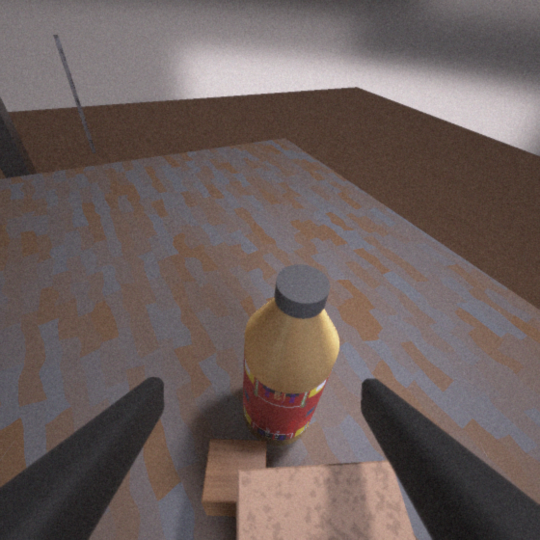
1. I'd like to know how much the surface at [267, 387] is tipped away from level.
90 degrees
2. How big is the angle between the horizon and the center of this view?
43 degrees
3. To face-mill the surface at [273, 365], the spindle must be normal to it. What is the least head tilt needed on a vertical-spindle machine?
61 degrees
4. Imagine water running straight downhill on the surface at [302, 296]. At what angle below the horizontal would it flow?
0 degrees
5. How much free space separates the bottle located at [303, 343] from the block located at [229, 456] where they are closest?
1.3 centimeters
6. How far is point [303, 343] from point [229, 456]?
10.2 centimeters
